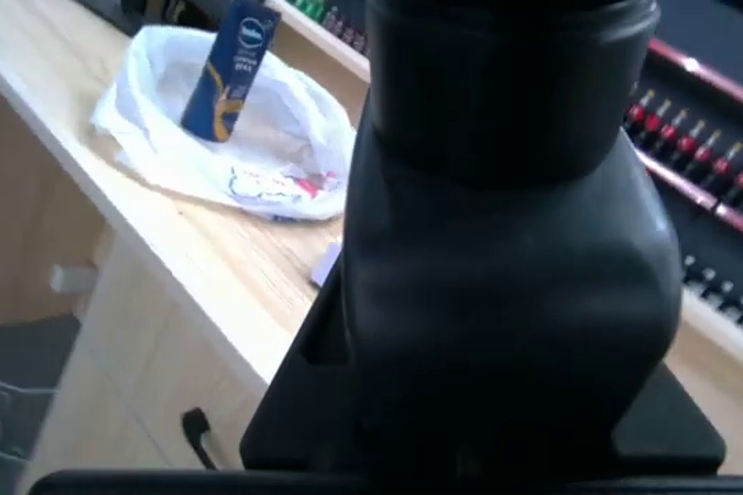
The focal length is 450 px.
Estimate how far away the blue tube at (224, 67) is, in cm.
51.2
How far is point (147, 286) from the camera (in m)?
0.380
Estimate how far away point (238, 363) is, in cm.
33.6
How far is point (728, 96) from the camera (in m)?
1.685
